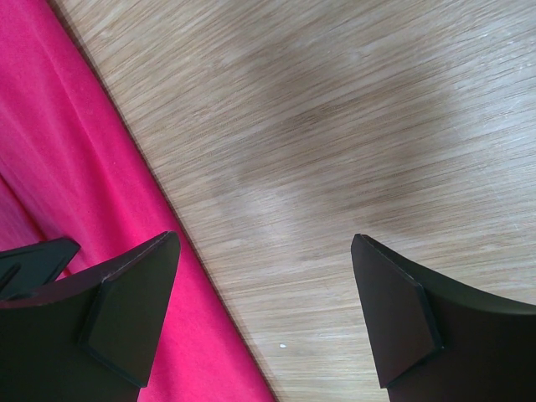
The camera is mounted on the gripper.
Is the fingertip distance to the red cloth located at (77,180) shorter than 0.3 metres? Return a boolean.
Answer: true
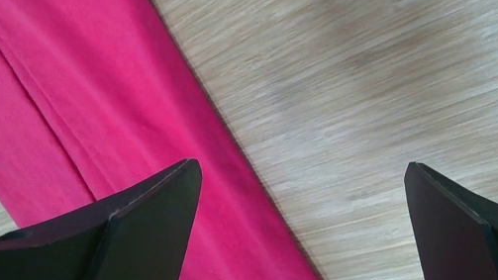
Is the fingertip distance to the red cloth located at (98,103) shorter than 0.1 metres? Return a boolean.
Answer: false
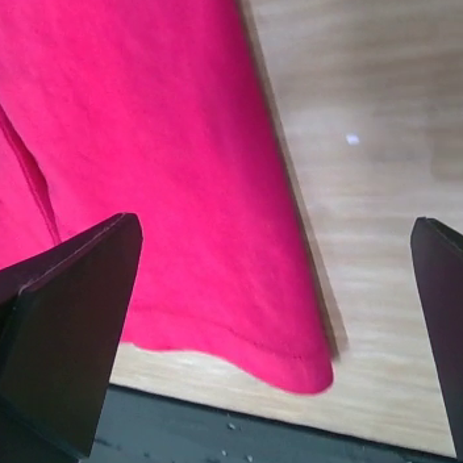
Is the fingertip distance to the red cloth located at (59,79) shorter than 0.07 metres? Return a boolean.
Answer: false
